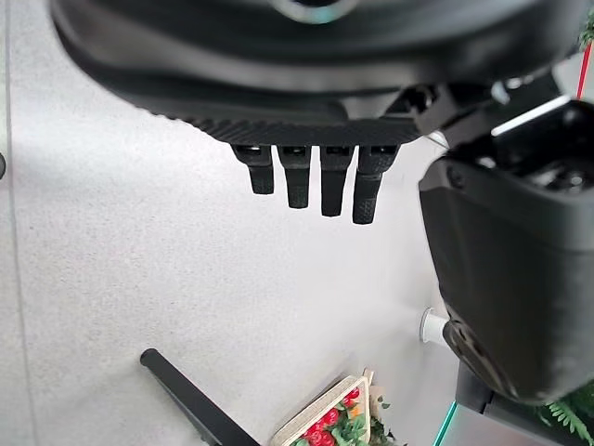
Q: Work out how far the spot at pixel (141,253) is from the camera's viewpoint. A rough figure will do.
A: 19 inches
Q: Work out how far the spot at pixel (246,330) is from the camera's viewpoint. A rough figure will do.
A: 27 inches
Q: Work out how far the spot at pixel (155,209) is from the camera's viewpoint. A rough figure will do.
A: 20 inches
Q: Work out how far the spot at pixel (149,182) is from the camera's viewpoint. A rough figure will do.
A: 19 inches
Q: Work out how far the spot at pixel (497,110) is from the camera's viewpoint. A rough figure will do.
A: 2 inches
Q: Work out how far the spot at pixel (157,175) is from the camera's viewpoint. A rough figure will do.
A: 19 inches
